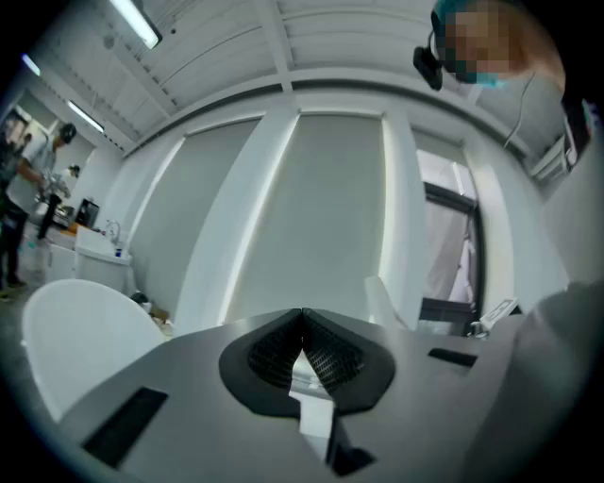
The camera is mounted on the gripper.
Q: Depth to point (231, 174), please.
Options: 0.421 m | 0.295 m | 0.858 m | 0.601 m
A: 0.858 m
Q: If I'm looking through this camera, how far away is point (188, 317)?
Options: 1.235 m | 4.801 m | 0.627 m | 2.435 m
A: 0.627 m
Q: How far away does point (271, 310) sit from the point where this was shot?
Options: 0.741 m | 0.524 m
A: 0.741 m
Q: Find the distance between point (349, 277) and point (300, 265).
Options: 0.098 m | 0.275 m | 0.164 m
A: 0.275 m
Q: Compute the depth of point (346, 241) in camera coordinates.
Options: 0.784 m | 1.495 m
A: 0.784 m
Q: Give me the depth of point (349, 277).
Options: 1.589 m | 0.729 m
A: 0.729 m
